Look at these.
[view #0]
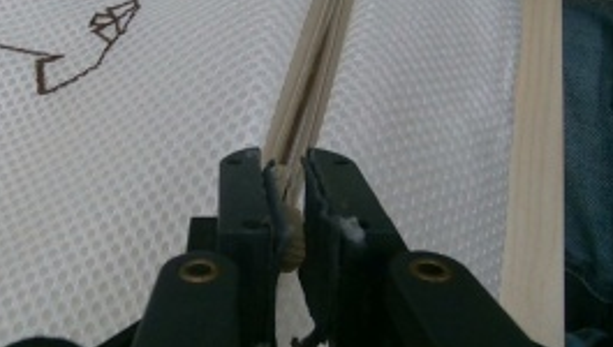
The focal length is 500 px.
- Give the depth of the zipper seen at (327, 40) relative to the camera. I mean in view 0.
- 197 mm
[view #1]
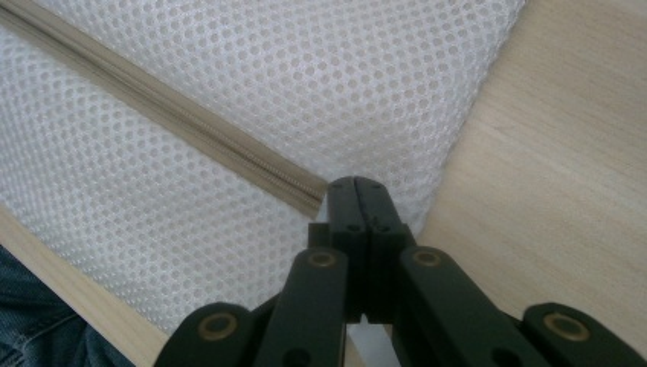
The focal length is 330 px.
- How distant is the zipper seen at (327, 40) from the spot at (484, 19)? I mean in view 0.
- 66 mm
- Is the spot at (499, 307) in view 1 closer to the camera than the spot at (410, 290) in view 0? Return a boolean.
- false
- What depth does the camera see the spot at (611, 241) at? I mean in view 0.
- 275 mm
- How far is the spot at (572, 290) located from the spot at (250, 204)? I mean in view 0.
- 256 mm
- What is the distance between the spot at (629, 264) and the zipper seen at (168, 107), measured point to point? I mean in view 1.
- 160 mm
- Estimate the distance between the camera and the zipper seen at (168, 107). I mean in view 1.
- 126 mm
